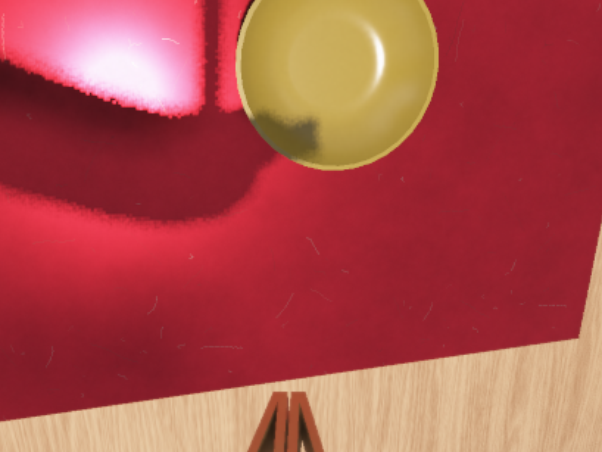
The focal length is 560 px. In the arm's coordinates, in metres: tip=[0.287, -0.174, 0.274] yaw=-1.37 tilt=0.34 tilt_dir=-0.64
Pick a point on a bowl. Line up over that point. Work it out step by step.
Bowl: at (337, 61)
Spot straight below the gripper: (210, 161)
Offset right in the image ≈ 0.089 m
Offset up in the image ≈ 0.063 m
Image right, in the arm's axes = (cos(yaw), sin(yaw)) = (cos(-1.37), sin(-1.37)) = (0.199, -0.980)
Image up, in the arm's axes = (-sin(yaw), cos(yaw)) = (0.980, 0.199)
Move = offset right × image right + offset up × image up = 0.089 × (0.199, -0.980) + 0.063 × (0.980, 0.199) = (0.079, -0.075) m
New position = tip + move = (0.287, -0.174) + (0.079, -0.075) = (0.366, -0.249) m
Length of the move = √(0.079² + (-0.075)²) = 0.109 m
Already lined up (within 0.02 m)? 0.109 ≥ 0.02, so no
